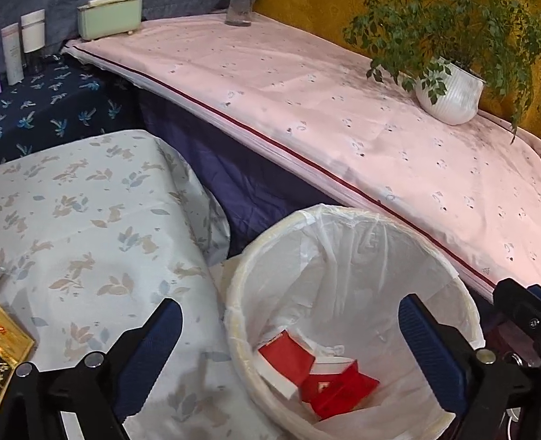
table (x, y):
<101, 212>
